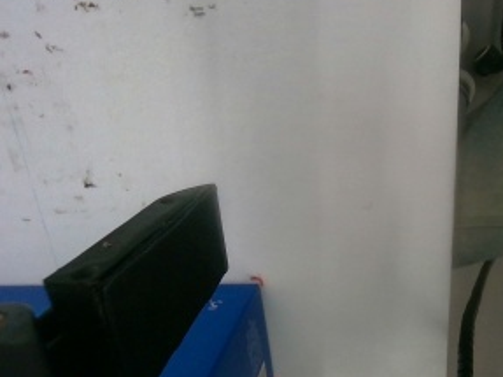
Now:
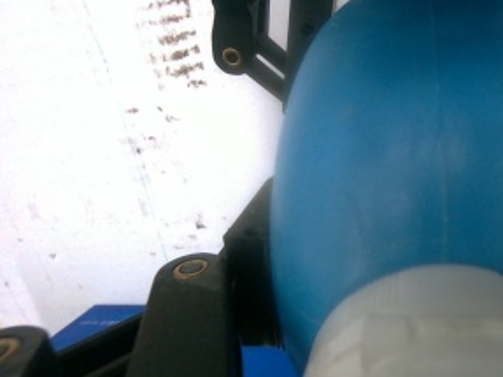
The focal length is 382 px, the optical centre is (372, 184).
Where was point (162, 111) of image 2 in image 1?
[41, 38]
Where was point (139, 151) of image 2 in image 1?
[10, 88]
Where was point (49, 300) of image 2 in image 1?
out of view
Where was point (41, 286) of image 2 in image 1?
out of view
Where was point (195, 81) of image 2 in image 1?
[84, 3]
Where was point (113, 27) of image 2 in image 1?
out of view
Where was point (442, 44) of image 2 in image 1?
out of view
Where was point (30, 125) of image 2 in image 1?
out of view
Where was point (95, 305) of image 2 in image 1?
out of view
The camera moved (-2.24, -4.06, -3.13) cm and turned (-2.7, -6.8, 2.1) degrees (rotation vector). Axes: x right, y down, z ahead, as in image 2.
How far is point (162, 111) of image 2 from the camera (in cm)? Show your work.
In image 1: (41, 38)
Lens distortion: small
Corrected for the turn = (41, 38) rotated by (2.7, 6.8, -2.1) degrees = (104, 42)
Disparity in y = 42 - 111 = -69 px
Pixels from centre = 42 - 184 = -142 px
Depth = (focal length × move down - pixels from centre × move ahead) / disparity = (382 × (-4.06) - (-142) × (-3.13)) / (-69) = (-1550.92 - 444.46) / (-69) = -1995.38 / (-69) = 28.9 cm
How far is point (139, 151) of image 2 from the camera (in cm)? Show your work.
In image 1: (10, 88)
Lens distortion: small
Corrected for the turn = (10, 88) rotated by (2.7, 6.8, -2.1) degrees = (81, 90)
Disparity in y = 90 - 151 = -61 px
Pixels from centre = 90 - 184 = -94 px
Depth = (focal length × move down - pixels from centre × move ahead) / disparity = (382 × (-4.06) - (-94) × (-3.13)) / (-61) = (-1550.92 - 294.22) / (-61) = -1845.14 / (-61) = 30.2 cm
